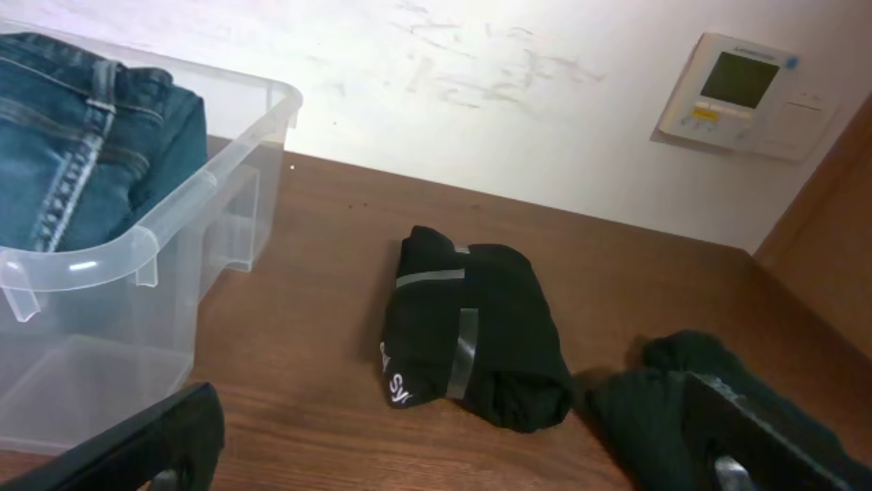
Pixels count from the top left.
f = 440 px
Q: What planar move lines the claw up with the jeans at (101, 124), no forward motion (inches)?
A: Adjust 7.7 inches to the left and 1.1 inches up.
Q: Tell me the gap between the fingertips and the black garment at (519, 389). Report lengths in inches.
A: 8.2 inches from the fingertips.
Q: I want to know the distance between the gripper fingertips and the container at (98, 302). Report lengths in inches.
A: About 6.3 inches.
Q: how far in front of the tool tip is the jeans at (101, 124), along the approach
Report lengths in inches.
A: About 7.5 inches along the axis.
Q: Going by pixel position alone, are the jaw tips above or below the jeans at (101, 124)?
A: The jaw tips appear below the jeans at (101, 124) in the photo.
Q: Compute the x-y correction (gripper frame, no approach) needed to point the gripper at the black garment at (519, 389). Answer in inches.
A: In the end effector's frame, pointing the fingers straight at the black garment at (519, 389) calls for a shift of 2.2 inches to the right and 5.2 inches down.
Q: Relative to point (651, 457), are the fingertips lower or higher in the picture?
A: The fingertips are higher in the picture.
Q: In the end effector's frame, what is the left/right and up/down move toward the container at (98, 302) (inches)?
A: To center the container at (98, 302) on the tool axis, the gripper moves 5.4 inches to the left and 1.0 inches down.
